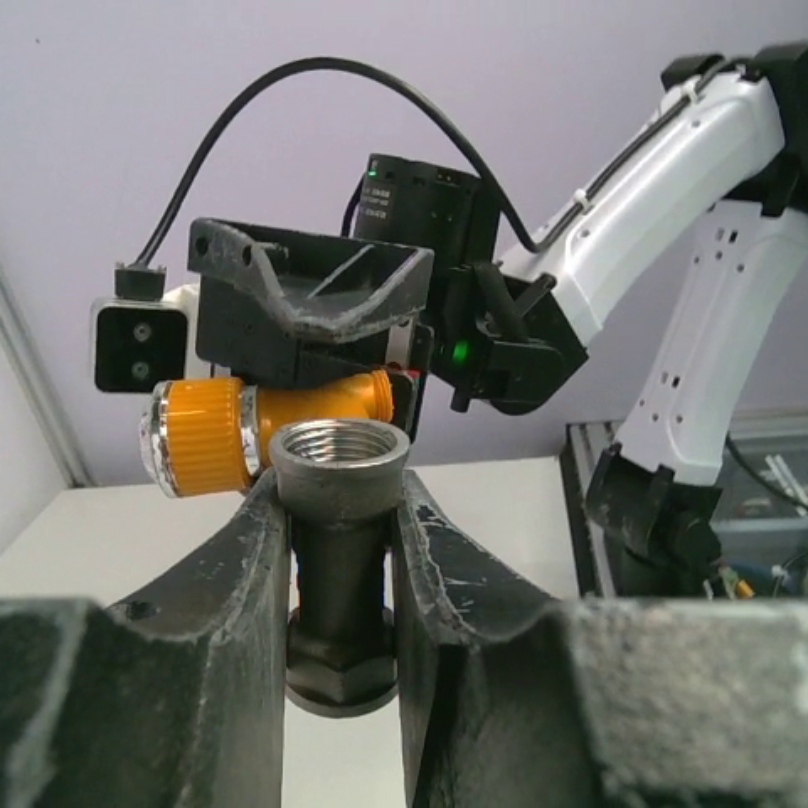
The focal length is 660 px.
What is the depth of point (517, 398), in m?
0.35
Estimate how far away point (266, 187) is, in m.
0.76
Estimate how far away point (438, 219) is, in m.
0.32
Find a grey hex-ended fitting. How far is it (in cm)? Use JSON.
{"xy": [339, 467], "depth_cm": 11.6}
